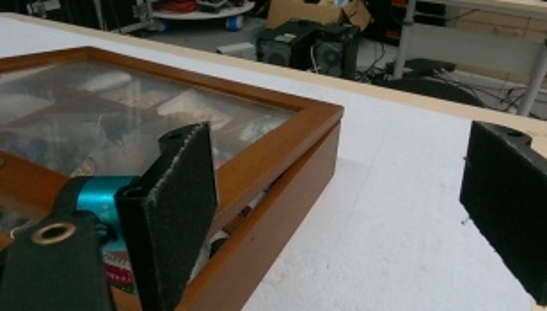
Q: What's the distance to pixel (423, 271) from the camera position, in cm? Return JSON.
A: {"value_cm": 23.3}
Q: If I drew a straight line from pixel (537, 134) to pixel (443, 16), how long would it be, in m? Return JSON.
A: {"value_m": 1.911}
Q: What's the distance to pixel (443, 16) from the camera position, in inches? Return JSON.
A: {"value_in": 81.3}
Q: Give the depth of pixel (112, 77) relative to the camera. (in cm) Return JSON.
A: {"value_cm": 35.0}
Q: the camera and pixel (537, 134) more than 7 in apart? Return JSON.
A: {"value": true}
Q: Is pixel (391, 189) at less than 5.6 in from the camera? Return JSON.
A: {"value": false}
